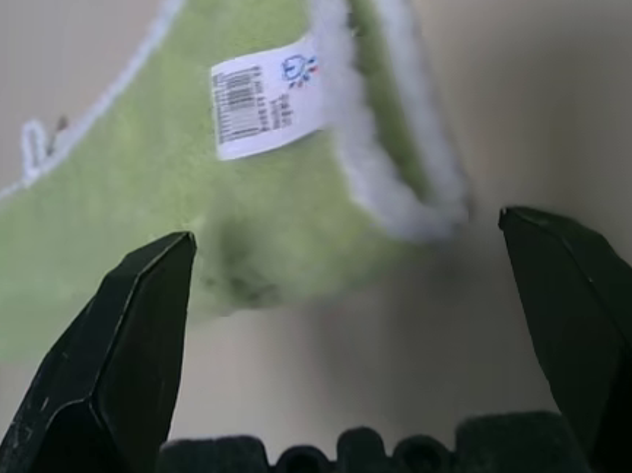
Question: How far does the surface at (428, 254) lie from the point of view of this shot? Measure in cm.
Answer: 13.5 cm

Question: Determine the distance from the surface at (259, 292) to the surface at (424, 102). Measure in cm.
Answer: 7.0 cm

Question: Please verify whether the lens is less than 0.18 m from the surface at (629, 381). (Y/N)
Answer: Y

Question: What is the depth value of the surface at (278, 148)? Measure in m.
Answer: 0.156 m

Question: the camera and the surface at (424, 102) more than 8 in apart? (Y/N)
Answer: N

